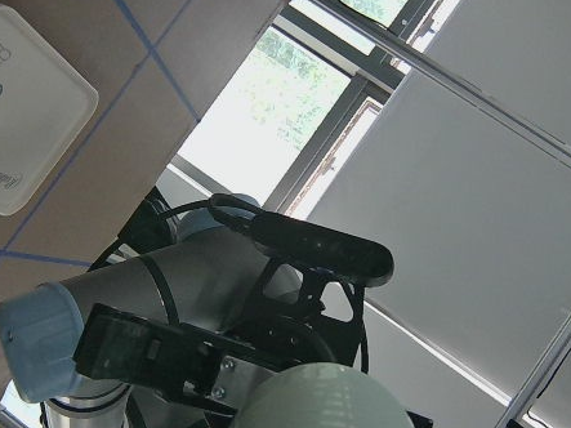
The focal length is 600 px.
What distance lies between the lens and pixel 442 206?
7.700 ft

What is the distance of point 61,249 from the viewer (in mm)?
1106

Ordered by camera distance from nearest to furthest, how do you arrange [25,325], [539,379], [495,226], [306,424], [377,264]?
[306,424] → [377,264] → [25,325] → [539,379] → [495,226]

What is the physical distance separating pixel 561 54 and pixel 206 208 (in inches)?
94.64

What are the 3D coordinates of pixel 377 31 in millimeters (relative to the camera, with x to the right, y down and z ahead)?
(202, -403, 1342)

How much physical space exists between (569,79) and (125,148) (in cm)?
199.6

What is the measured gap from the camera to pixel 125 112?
1001 mm

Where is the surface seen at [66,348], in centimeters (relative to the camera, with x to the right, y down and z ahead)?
(-15.6, 9.6, 42.0)

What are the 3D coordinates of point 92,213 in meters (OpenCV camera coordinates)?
(-0.366, -0.001, 1.127)

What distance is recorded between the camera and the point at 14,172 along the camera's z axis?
0.821m

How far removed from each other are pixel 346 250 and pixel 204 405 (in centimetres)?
13.1

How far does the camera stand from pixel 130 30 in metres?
0.860

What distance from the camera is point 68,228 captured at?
1.086 metres

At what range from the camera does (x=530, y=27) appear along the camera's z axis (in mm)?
2479

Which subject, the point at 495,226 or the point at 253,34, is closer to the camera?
the point at 253,34

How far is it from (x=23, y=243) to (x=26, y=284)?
0.450 feet

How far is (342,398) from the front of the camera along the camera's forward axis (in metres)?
0.170

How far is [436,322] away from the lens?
2291 mm

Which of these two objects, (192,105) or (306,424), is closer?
(306,424)

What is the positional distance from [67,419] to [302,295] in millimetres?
234

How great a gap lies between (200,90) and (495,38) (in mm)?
1700

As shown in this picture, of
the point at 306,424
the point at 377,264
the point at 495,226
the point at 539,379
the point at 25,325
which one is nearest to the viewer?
the point at 306,424
